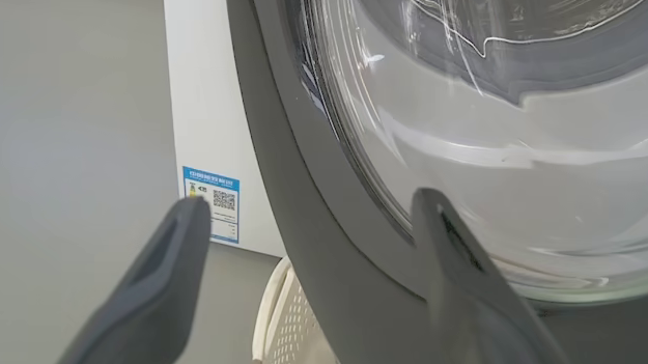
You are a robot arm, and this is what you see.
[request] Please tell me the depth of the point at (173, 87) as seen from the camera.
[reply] 18.8 inches
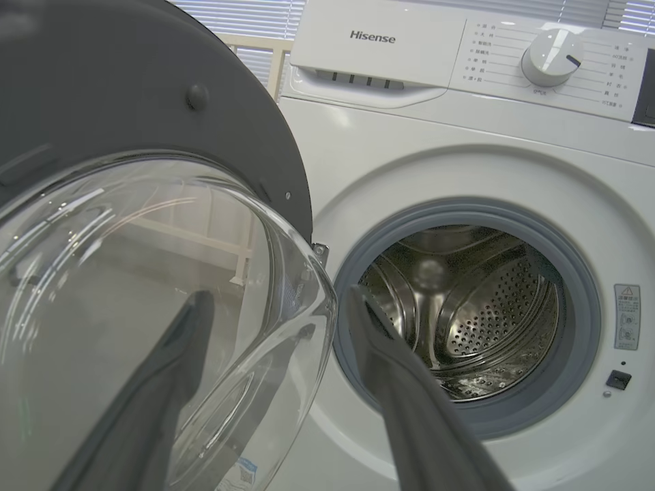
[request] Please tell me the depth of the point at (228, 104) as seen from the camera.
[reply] 7.9 inches
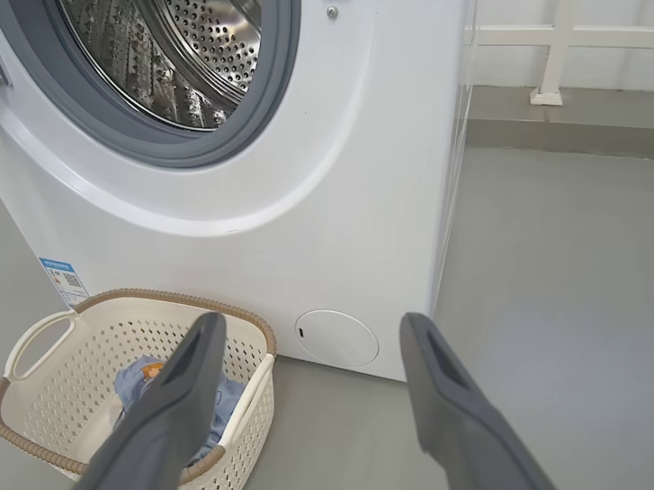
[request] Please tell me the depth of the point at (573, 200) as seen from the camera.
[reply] 34.0 inches
